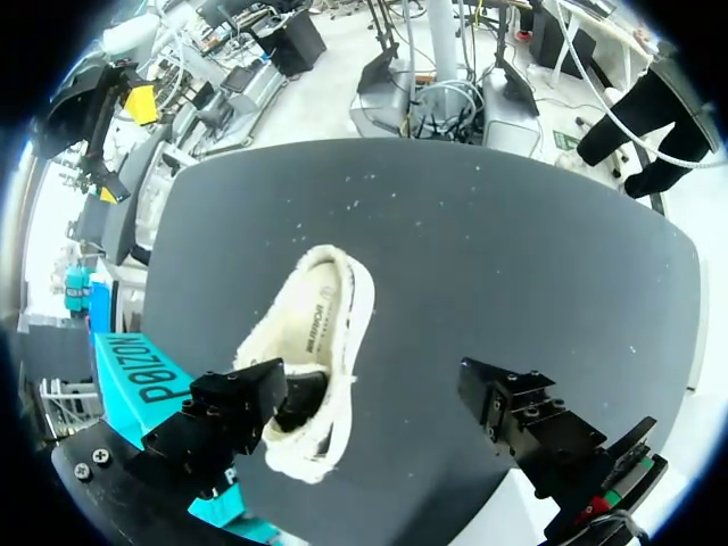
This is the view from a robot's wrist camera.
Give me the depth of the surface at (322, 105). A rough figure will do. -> 1285 millimetres.
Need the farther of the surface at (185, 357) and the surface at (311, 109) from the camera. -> The surface at (311, 109).
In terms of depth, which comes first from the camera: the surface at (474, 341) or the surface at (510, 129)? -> The surface at (474, 341).
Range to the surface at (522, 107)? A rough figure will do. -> 630 millimetres.
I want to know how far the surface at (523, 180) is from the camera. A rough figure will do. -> 216 millimetres.
